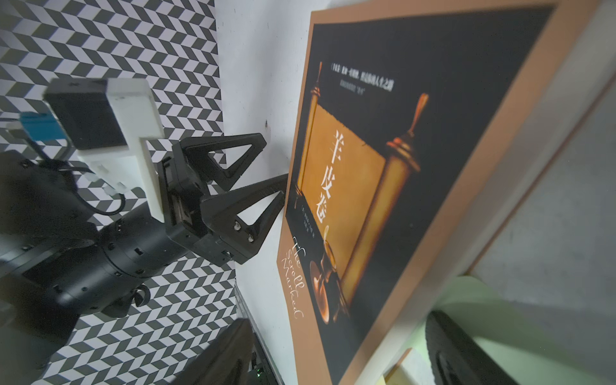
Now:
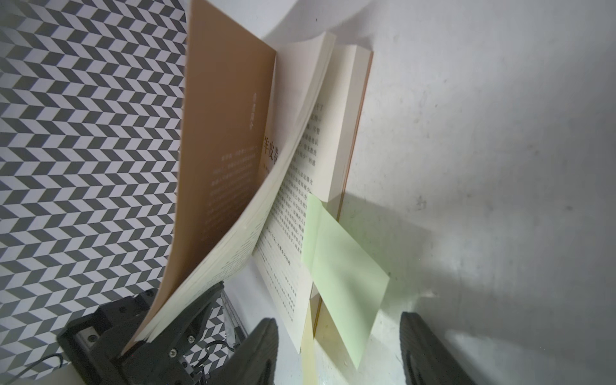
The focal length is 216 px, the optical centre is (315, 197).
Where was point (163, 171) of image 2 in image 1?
hidden
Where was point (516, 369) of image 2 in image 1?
out of view
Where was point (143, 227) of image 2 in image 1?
hidden
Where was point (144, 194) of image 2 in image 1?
hidden
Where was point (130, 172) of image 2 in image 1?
hidden
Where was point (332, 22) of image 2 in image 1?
out of view
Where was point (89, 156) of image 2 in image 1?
hidden
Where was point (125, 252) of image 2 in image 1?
hidden
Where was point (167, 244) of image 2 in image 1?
hidden
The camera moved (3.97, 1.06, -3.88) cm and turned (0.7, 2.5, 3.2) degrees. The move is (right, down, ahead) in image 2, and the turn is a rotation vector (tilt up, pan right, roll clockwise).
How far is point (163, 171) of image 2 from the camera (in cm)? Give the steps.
Match in image 1: hidden, so can't triangulate
Depth: about 52.9 cm
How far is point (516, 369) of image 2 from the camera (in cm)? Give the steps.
Match in image 1: out of view, so can't triangulate
Depth: about 6.7 cm
